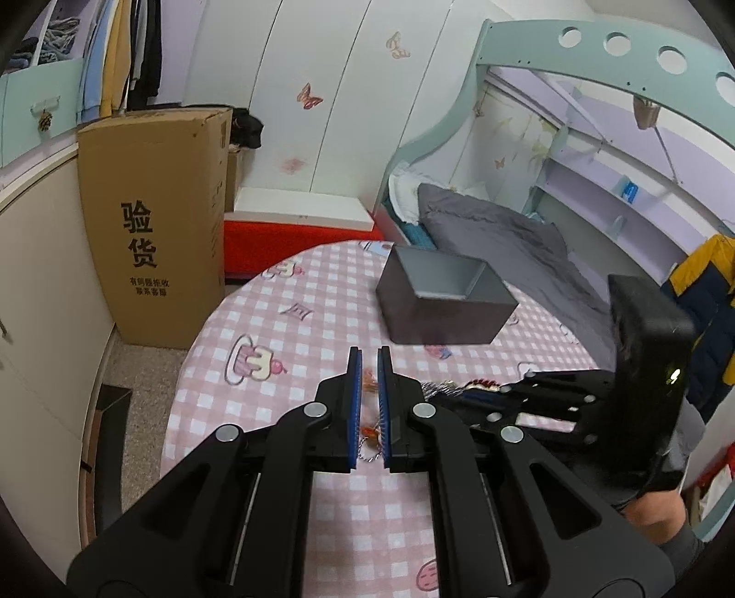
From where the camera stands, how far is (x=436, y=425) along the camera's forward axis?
0.07m

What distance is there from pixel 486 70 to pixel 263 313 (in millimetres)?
1614

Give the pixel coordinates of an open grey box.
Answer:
[443, 295]

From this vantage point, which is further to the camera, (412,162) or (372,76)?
(412,162)

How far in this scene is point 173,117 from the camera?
48.7 centimetres

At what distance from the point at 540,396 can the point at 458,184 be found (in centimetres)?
164.4

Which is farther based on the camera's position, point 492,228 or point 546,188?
point 546,188

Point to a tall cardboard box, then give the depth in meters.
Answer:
[156,221], 0.602 meters

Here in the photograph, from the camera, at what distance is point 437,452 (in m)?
0.06

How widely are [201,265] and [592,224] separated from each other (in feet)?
6.30

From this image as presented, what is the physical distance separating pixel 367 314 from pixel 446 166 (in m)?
1.45

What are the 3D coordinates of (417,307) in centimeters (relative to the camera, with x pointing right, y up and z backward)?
(4.5, -2.2, -25.9)

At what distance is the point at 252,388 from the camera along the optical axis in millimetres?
202

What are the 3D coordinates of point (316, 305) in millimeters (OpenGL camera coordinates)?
(-56, -24, -301)

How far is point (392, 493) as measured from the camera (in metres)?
0.16

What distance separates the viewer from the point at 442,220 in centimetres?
119.2

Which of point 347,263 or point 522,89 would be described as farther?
point 522,89

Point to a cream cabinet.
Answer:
[32, 275]

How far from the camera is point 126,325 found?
76.2 centimetres

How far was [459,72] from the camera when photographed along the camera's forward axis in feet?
3.74
